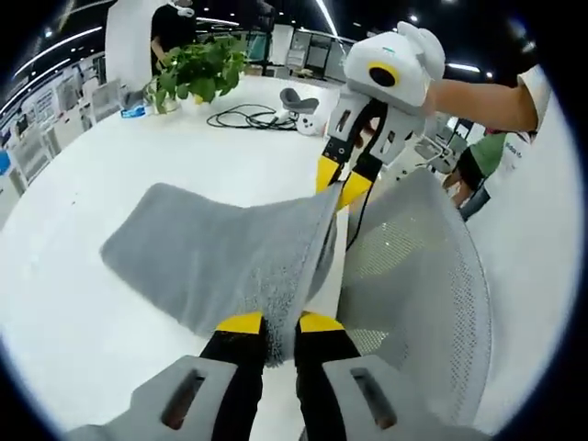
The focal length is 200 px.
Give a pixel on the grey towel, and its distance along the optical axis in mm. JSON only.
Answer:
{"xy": [220, 262], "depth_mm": 236}

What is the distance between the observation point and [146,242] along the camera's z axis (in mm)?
226

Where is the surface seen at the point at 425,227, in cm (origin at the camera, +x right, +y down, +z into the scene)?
(18.1, 0.4, 21.0)

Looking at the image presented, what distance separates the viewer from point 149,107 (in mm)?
534

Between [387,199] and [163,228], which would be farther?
[387,199]

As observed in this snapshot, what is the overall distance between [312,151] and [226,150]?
0.229 meters

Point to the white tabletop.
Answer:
(55, 322)

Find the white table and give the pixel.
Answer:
(83, 339)

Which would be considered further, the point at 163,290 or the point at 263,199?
the point at 263,199

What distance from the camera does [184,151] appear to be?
412mm

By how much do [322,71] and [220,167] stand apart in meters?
6.500

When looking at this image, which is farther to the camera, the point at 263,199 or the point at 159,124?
the point at 159,124

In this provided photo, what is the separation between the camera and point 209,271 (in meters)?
0.227

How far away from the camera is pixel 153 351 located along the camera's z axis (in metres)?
0.155

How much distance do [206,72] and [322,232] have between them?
2.096 ft

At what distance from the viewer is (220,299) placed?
205 mm

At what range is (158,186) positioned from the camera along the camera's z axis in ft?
0.943

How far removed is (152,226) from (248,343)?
261 millimetres

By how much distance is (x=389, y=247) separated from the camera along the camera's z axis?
0.248 m

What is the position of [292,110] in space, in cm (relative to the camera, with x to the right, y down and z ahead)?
(1.6, -44.0, 66.7)
